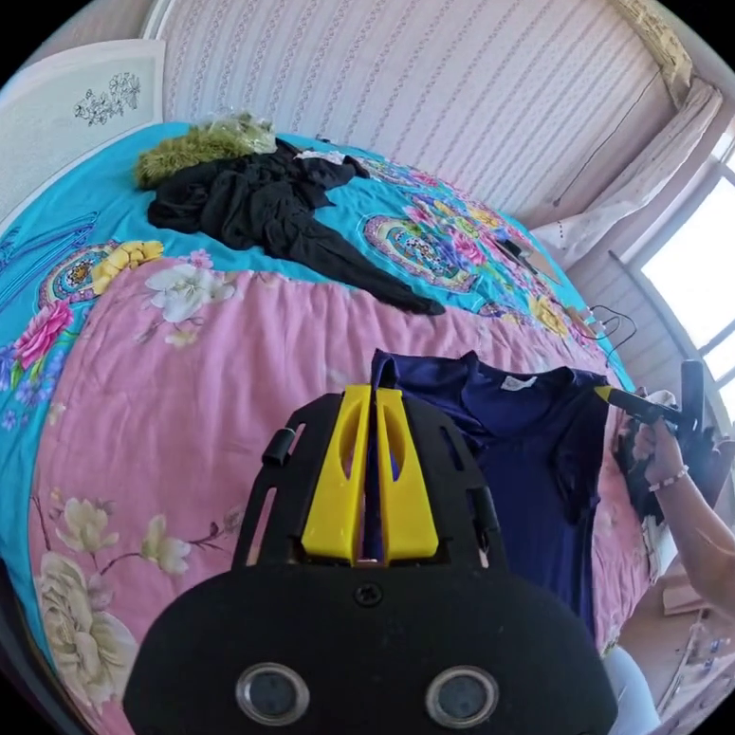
How far apart are point x=471, y=251 and point x=342, y=578 in real space, point to point? A rough figure will do. Answer in a sentence.

A straight line from point x=471, y=251 to point x=342, y=578 would be 98 centimeters long.

how about point x=202, y=520, is it farther than 10 centimeters from the camera
Return a boolean.

true

what's the gap in depth from point x=342, y=578 to point x=492, y=248
A rough figure will do. Answer in a sentence.

The depth gap between point x=342, y=578 and the farther point x=492, y=248 is 92 centimeters.

Say whether point x=360, y=341 is located less than 97 centimeters from the camera that shot this. Return a boolean.

true

So how far away from us is point x=523, y=357 in this picture? A rough figure will do. Answer in a sentence.

The estimated depth of point x=523, y=357 from the camera is 57 centimeters.

Depth reading at point x=501, y=316? A rough figure will do. Answer in a sentence.

Along the camera's viewing axis, point x=501, y=316 is 67 centimeters out.

Any idea how far point x=523, y=357 is from point x=202, y=520? A rough figure will do. Answer in a sentence.

As the crow flies, point x=523, y=357 to point x=202, y=520 is 67 centimeters.

